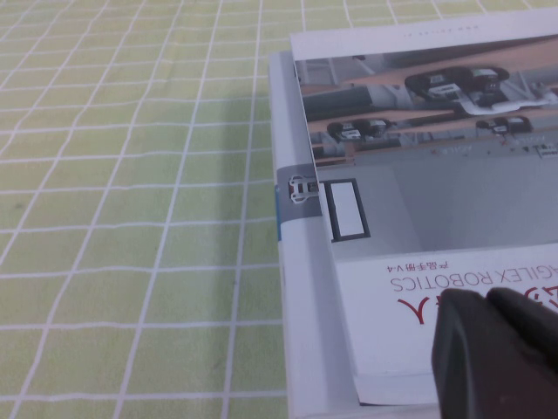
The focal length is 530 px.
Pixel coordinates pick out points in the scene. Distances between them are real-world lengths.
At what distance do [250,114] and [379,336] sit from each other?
268 mm

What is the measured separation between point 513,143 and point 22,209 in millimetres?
307

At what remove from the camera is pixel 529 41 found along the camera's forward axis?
361mm

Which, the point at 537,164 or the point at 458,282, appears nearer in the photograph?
the point at 458,282

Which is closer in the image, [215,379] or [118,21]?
[215,379]

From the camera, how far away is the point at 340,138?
293mm

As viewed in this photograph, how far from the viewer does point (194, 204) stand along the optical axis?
34.7cm

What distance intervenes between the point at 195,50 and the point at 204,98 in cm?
9.5

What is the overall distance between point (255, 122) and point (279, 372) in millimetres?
223

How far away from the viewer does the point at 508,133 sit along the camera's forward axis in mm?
292

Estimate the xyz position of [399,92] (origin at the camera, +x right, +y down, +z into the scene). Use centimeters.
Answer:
(7.3, -7.5, 32.6)

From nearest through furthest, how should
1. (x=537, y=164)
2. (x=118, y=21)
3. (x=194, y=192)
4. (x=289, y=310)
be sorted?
(x=289, y=310) < (x=537, y=164) < (x=194, y=192) < (x=118, y=21)

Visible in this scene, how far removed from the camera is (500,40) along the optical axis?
14.30 inches

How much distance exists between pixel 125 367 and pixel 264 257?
0.095 m

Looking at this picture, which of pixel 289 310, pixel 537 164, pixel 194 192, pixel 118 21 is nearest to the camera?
pixel 289 310

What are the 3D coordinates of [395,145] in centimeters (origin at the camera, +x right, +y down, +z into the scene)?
(6.2, -3.8, 28.9)

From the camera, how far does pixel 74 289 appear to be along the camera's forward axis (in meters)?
0.300

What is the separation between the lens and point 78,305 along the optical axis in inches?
11.46

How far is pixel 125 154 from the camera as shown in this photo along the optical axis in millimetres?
393

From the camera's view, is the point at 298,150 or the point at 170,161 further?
the point at 170,161

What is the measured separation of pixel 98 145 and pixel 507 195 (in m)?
0.293

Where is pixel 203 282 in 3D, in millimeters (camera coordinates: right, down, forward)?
(-43, 38, 296)

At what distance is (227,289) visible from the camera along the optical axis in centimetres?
29.1
